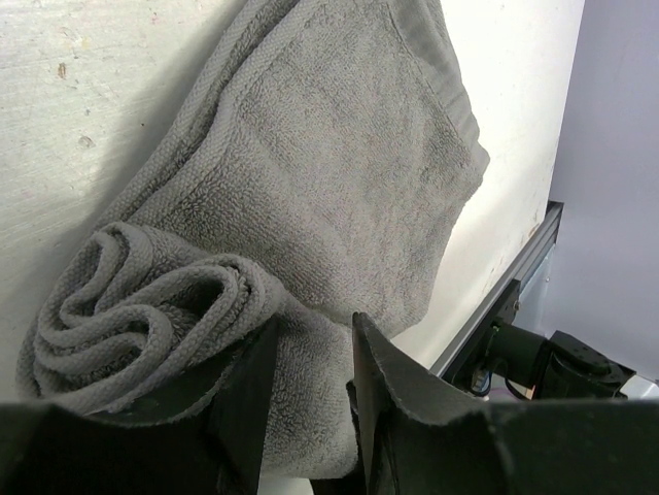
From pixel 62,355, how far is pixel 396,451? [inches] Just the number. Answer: 3.6
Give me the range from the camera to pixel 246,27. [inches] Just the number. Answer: 5.2
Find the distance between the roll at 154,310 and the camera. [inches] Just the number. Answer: 4.0
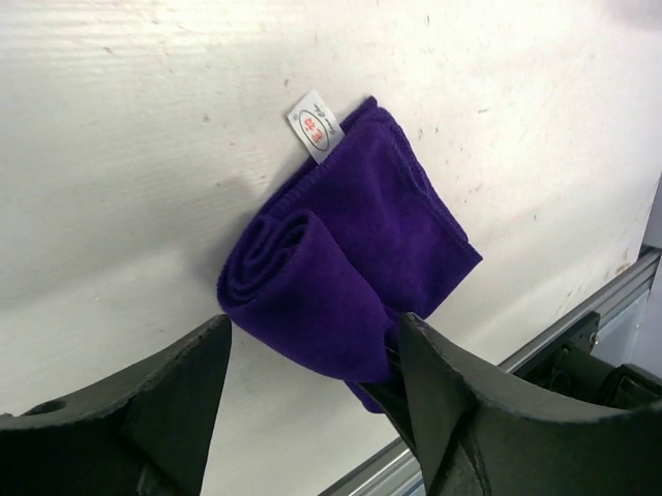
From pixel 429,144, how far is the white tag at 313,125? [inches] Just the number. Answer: 3.6
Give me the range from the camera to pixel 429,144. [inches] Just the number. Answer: 10.5
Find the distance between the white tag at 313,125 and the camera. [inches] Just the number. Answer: 8.4
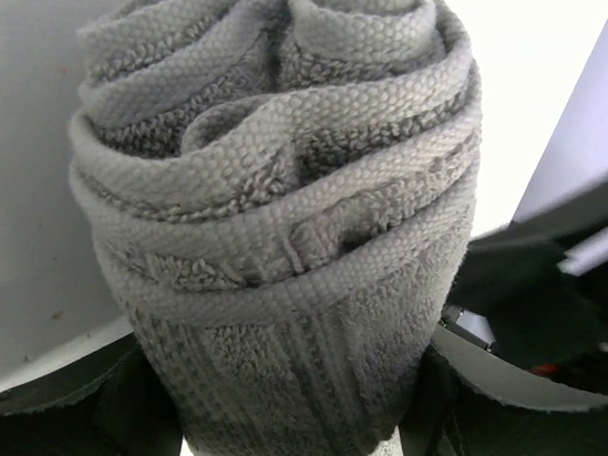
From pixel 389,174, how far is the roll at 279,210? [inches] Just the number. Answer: 0.7
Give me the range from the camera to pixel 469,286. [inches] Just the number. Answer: 8.2
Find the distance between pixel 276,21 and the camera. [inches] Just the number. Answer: 2.8
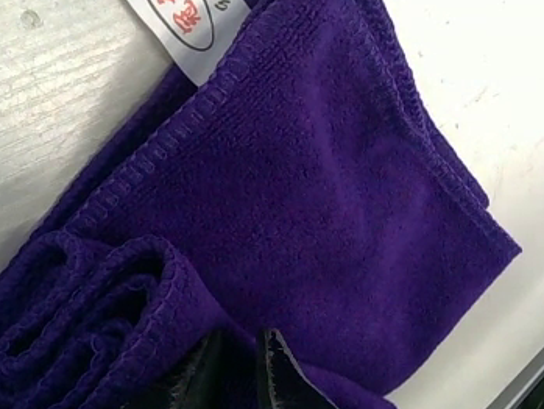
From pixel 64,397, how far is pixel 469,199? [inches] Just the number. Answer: 5.4
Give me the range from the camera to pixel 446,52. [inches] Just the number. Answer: 8.3
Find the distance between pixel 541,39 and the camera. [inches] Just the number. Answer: 10.0
